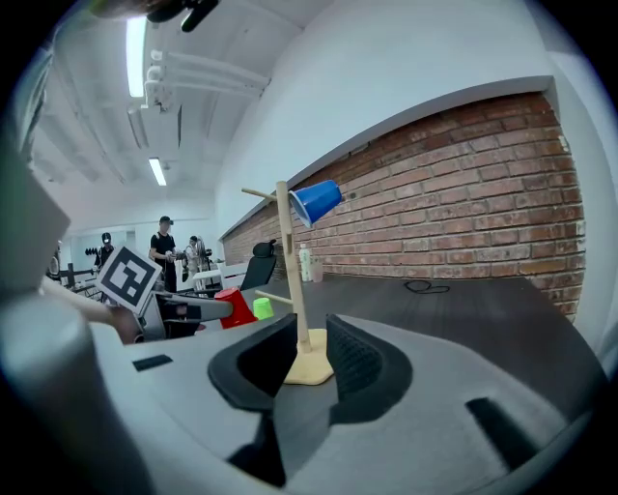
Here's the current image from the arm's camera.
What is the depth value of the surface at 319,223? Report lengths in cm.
Around 98.4 cm.

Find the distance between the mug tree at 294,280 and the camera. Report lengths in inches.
About 9.8 in from the camera.

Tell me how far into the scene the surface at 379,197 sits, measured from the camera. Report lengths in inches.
25.7 in, roughly.

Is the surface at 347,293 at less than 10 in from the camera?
No.

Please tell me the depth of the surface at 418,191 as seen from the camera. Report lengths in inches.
I'd estimate 20.3 in.

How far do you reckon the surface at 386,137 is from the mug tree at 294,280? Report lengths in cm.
Around 77.2 cm.

